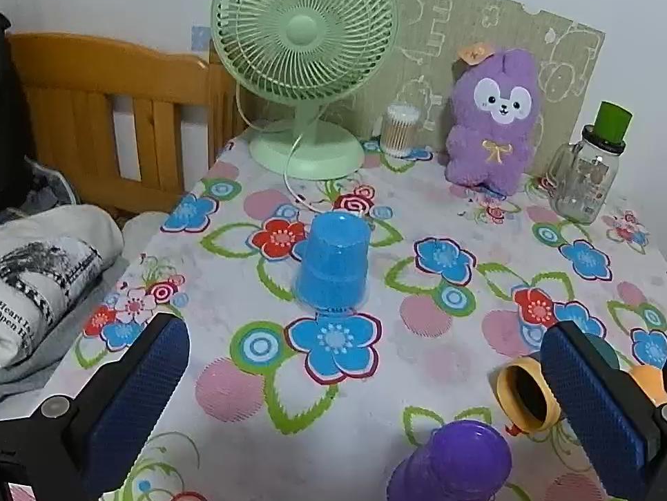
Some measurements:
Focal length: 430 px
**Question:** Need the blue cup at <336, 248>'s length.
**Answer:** 9.4 cm

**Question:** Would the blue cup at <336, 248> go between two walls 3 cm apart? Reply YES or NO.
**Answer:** NO

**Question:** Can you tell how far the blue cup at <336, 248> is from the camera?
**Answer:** 35.5 cm

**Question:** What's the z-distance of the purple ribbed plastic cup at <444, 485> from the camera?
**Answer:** 18.8 cm

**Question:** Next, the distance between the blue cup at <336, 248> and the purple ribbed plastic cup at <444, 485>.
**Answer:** 21.2 cm

